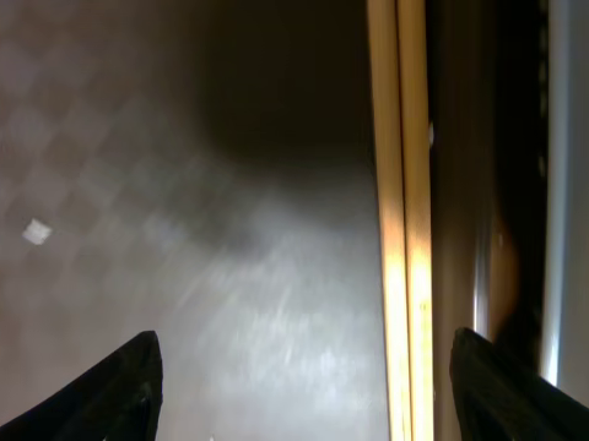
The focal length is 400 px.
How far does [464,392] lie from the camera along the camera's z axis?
0.288 ft

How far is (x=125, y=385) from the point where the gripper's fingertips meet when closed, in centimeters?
4.0

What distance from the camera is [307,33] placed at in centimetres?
11.4

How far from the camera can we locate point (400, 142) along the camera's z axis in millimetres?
118

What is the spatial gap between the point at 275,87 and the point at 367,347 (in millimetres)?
93

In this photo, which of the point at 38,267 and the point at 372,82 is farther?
the point at 38,267

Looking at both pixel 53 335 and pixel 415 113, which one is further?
pixel 53 335

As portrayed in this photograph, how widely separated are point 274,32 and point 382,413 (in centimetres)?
13.7

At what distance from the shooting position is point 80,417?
6.7 cm

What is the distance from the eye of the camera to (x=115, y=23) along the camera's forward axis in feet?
0.380

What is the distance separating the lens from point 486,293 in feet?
0.398

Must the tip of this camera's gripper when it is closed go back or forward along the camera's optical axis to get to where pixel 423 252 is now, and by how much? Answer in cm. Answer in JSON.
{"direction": "forward", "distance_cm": 2.9}

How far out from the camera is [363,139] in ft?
0.398

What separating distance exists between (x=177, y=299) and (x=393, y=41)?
0.352ft

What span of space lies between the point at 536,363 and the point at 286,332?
8.2cm

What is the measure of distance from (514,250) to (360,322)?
0.055 meters

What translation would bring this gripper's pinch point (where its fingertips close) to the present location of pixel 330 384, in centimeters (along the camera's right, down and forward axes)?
(0.9, 2.6, 5.0)

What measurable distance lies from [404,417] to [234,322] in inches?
2.75

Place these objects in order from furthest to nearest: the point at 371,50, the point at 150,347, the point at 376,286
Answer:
the point at 376,286 > the point at 371,50 > the point at 150,347

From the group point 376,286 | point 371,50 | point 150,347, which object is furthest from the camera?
point 376,286

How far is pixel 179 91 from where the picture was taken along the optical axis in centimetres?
12.0

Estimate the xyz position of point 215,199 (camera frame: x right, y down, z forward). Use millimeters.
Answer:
(-25, -7, 128)

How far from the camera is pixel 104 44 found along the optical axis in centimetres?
11.7

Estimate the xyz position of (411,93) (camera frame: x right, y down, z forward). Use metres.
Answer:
(0.034, -0.037, 0.113)

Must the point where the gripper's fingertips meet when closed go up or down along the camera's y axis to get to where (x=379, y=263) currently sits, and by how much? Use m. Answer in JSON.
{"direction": "up", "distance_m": 0.020}

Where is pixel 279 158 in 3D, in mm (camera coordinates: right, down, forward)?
(-5, -19, 124)

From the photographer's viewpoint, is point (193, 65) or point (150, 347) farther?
point (193, 65)
